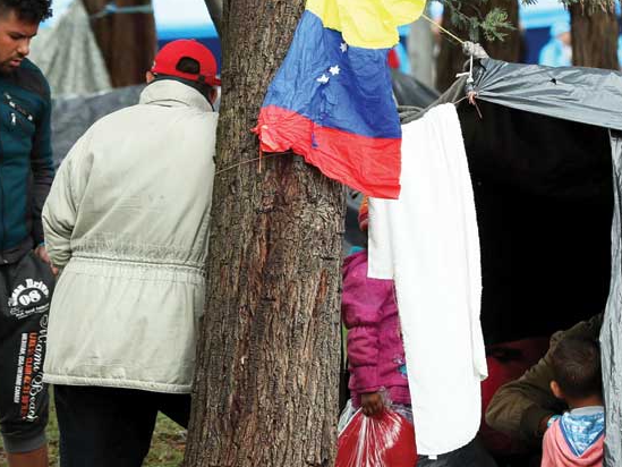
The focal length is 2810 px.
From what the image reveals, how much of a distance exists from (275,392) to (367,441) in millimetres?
1527

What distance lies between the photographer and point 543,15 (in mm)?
34004

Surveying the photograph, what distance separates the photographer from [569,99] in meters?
8.38

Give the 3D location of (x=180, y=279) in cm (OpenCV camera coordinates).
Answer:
(-37, 13, 803)

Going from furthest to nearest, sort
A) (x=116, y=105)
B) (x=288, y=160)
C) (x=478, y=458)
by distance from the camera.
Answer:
(x=116, y=105), (x=478, y=458), (x=288, y=160)

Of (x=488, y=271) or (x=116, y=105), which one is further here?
(x=116, y=105)

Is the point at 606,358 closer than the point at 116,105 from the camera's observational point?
Yes

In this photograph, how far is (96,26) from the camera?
21565 mm

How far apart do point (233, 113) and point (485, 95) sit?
974 millimetres

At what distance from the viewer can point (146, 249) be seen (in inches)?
315

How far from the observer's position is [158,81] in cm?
841

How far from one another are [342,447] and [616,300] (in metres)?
1.32

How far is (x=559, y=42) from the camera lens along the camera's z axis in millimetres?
34369

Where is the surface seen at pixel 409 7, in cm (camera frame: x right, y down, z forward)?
(27, -61, 763)

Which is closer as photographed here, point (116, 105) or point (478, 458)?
point (478, 458)

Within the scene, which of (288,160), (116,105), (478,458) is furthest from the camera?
(116,105)

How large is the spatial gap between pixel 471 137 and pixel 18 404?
80.3 inches

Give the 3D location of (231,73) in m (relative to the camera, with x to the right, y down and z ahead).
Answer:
(-0.22, -0.45, 7.81)

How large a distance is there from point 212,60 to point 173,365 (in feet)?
3.54

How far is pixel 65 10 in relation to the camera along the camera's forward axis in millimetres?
21653

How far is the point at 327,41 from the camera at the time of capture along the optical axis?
7.61 meters

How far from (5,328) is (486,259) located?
374 cm

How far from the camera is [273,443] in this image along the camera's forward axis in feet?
24.8
